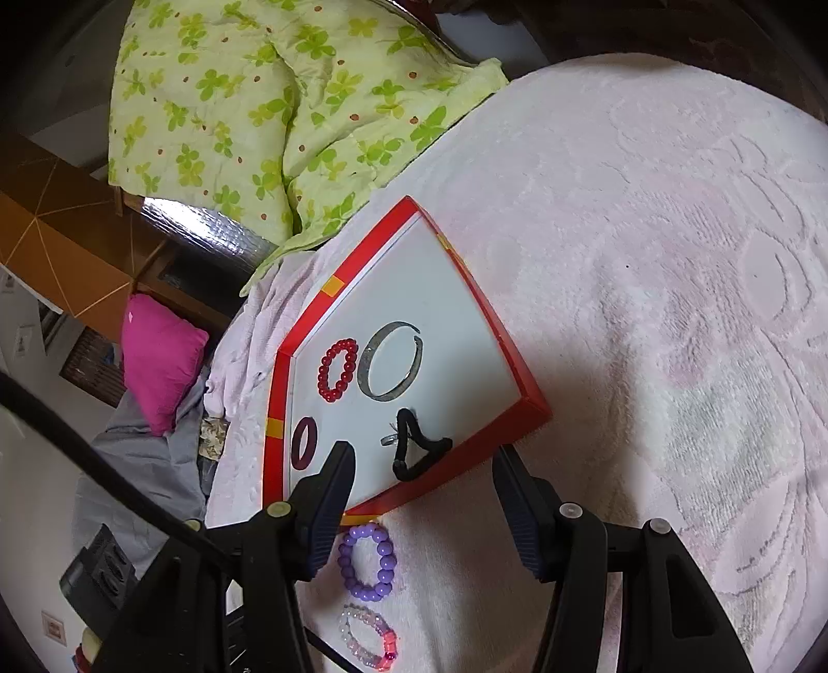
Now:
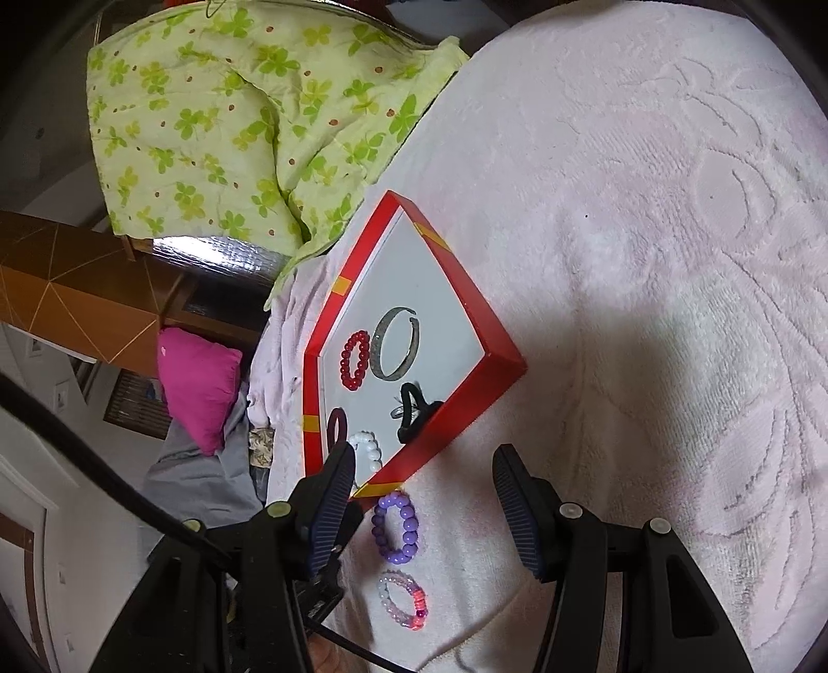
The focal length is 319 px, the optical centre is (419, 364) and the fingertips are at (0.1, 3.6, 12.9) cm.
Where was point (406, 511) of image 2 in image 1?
[384, 547]
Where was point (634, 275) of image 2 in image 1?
[674, 337]
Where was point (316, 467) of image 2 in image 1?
[275, 474]
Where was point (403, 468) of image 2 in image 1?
[386, 501]
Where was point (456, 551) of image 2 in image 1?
[442, 598]
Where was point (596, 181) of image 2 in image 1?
[642, 235]
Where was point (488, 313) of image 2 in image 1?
[514, 349]
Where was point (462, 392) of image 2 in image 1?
[485, 434]
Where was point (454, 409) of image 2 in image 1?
[468, 451]
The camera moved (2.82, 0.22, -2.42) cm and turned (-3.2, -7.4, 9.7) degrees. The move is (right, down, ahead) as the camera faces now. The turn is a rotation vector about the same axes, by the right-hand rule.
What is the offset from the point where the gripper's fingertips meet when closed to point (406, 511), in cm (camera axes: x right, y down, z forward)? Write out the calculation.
Match in image 1: (384, 547)
Lens distortion: noticeable, but triangulation still works here
With the camera's turn undone = (384, 547) rotated by (3.2, 7.4, -9.7) degrees = (454, 524)
Shift in x = 454 - 406 = 48 px
Pixels from centre = 454 - 419 = 35 px
Depth = (focal length * move right - pixels from centre * move ahead) / shift = (319 * 2.82 - 35 * (-2.42)) / 48 = (899.58 - (-84.7)) / 48 = 984.28 / 48 = 20.5 cm
Right of the camera: about -0.9 cm
Down from the camera: about 10.2 cm
From the fingertips = (right, down, depth) - fingertips = (-0.9, 10.2, 20.5) - (0.1, 3.6, 12.9) = (-1.0, 6.6, 7.6) cm
Is that point where the fingertips would close? no
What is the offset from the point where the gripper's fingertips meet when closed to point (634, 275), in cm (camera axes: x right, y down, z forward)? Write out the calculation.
Match in image 1: (674, 337)
Lens distortion: too large to triangulate
Depth by eye: about 11.7 cm
Right of the camera: about 9.8 cm
Down from the camera: about -4.1 cm
From the fingertips = (right, down, depth) - fingertips = (9.8, -4.1, 11.7) - (0.1, 3.6, 12.9) = (9.7, -7.7, -1.2) cm
Is that point where the fingertips would close? no
